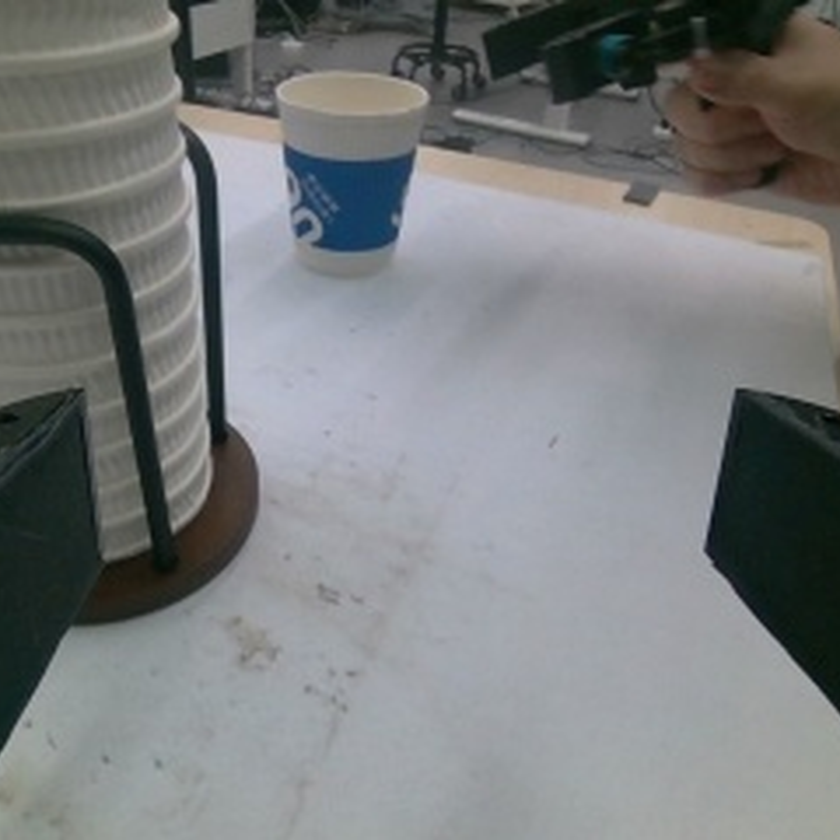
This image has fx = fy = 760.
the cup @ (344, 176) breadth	6.1 centimeters
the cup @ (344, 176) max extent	11.0 centimeters
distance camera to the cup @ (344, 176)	38.2 centimeters
